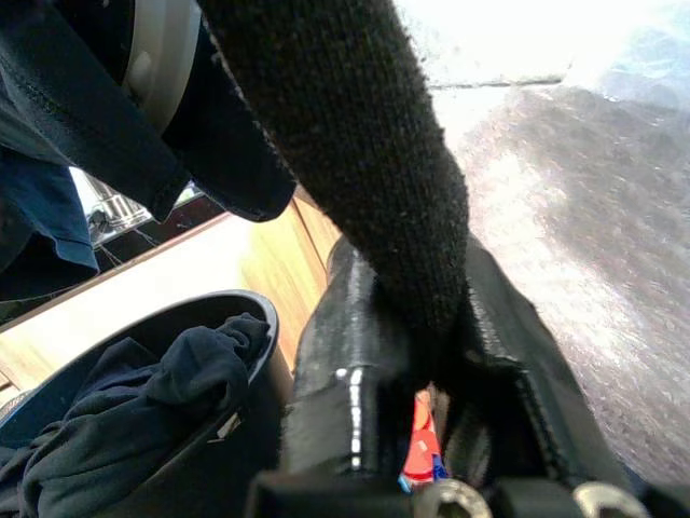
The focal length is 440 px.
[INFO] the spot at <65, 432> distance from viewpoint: 26.5 centimetres
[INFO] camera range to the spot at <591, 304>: 14.0 centimetres
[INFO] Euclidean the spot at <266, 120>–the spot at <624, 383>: 14.8 centimetres
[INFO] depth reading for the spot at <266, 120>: 5.3 centimetres
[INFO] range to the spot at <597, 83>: 10.5 centimetres
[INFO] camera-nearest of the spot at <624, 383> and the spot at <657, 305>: the spot at <657, 305>
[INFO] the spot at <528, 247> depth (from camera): 15.1 centimetres
